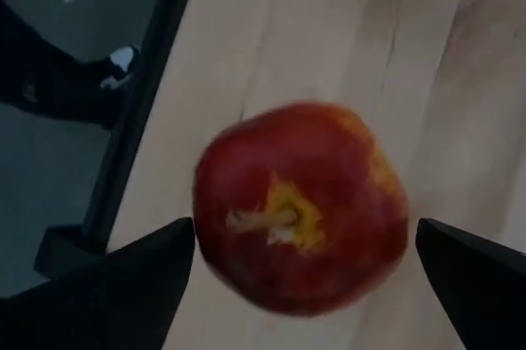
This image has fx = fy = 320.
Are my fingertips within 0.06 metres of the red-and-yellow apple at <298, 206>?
yes
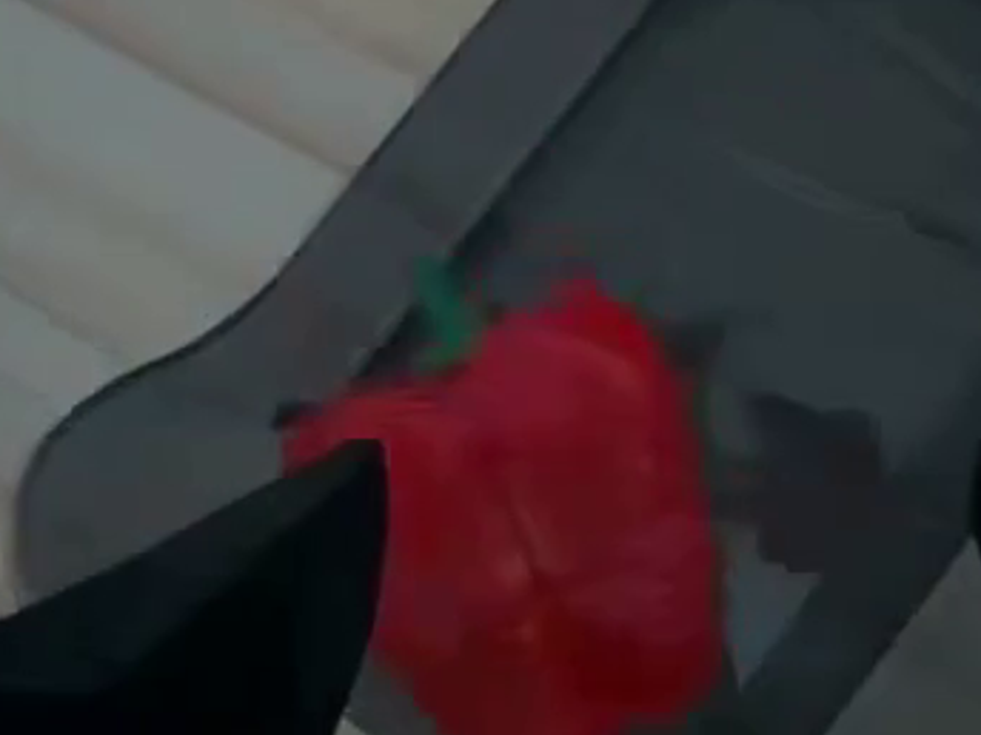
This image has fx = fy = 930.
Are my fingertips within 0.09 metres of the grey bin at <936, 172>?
no
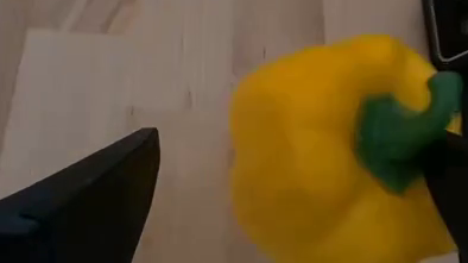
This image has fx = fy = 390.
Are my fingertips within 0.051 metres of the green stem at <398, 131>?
yes
